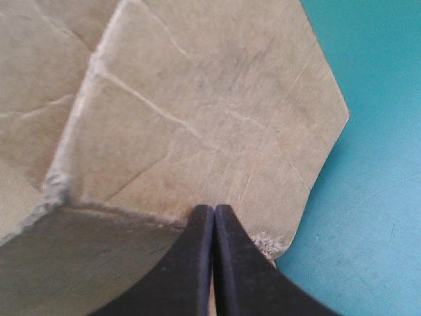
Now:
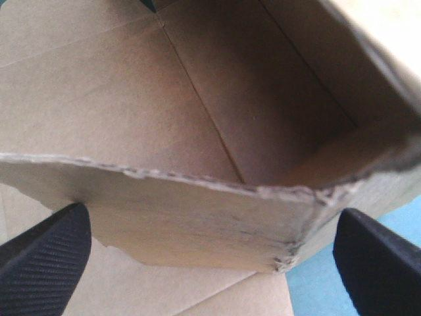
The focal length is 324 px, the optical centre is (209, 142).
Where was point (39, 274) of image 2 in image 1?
on the gripper
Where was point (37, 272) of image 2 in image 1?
on the gripper
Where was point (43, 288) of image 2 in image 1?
on the gripper
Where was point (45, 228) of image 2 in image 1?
on the gripper
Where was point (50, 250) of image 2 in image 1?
on the gripper
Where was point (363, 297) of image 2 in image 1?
on the gripper
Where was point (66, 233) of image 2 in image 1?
on the gripper
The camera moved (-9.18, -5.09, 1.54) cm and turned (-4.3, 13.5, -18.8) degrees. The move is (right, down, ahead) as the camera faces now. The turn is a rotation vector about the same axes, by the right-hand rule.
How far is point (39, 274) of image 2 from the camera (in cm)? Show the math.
Match in image 1: it moves with the camera, so can't triangulate
Estimated depth ≈ 9.0 cm
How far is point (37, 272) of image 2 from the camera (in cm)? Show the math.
Match in image 1: it moves with the camera, so can't triangulate
Estimated depth ≈ 8.9 cm
